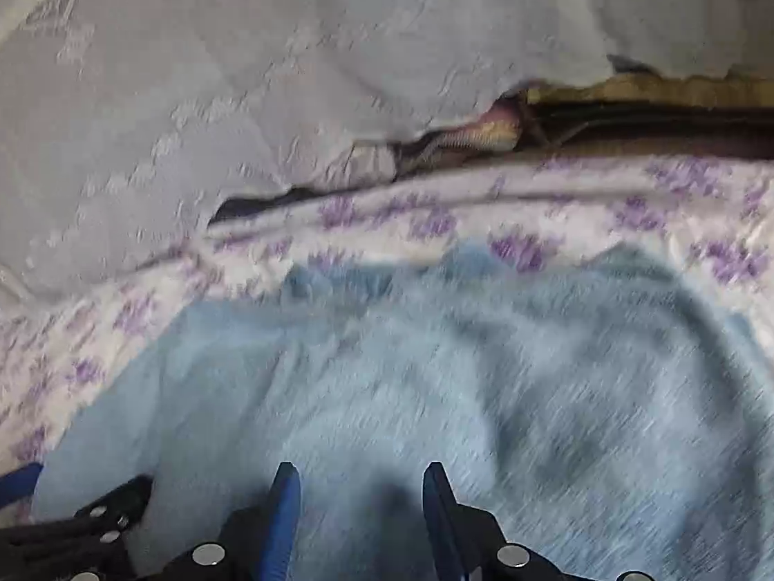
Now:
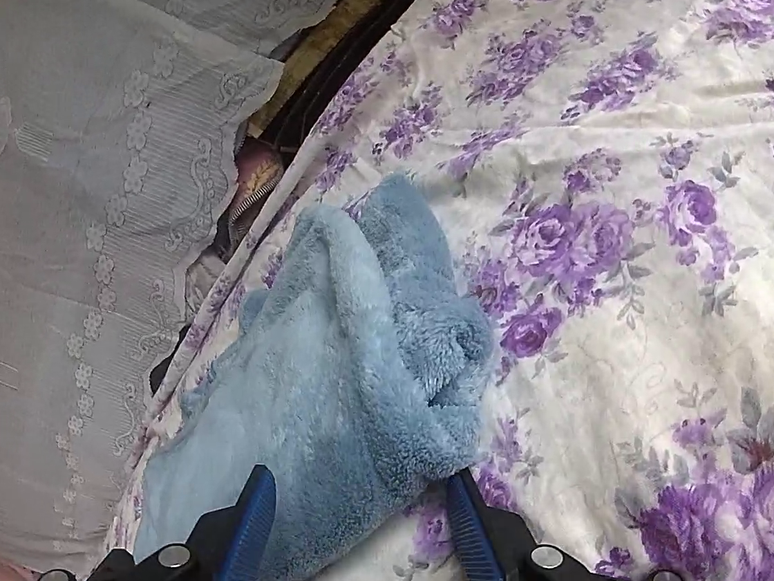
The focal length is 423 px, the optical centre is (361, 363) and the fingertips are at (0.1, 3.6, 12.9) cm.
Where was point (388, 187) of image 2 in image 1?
[732, 318]
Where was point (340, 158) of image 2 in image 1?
[648, 214]
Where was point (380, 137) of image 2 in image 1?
[702, 241]
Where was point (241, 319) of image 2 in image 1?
[447, 256]
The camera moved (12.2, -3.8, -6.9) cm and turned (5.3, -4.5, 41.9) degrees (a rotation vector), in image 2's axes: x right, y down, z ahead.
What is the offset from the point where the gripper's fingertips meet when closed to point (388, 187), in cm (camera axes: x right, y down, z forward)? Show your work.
In image 1: (732, 318)
Lens distortion: too large to triangulate
Depth ~ 19.9 cm
Right of the camera ~ 1.3 cm
Down from the camera ~ -8.8 cm
Offset = (right, down, depth) - fingertips = (1.3, -8.8, 19.9) - (0.1, 3.6, 12.9) = (1.2, -12.4, 7.0) cm
Would the fingertips close on that exact spot? no
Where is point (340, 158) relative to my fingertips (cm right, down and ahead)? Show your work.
In image 1: (648, 214)
Lens distortion: too large to triangulate
Depth ~ 30.5 cm
Right of the camera ~ -1.7 cm
Down from the camera ~ -16.1 cm
Offset = (right, down, depth) - fingertips = (-1.7, -16.1, 30.5) - (0.1, 3.6, 12.9) = (-1.8, -19.7, 17.6) cm
Would the fingertips close on that exact spot? no
